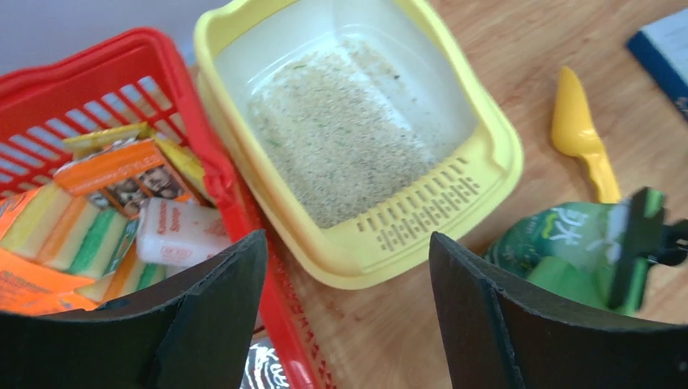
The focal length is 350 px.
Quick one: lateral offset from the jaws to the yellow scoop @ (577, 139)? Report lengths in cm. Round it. right: 28 centimeters
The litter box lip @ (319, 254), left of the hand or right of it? left
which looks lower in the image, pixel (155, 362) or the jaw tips pixel (155, 362)
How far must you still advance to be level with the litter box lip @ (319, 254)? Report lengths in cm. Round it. 10 centimeters
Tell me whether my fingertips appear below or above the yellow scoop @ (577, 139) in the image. below
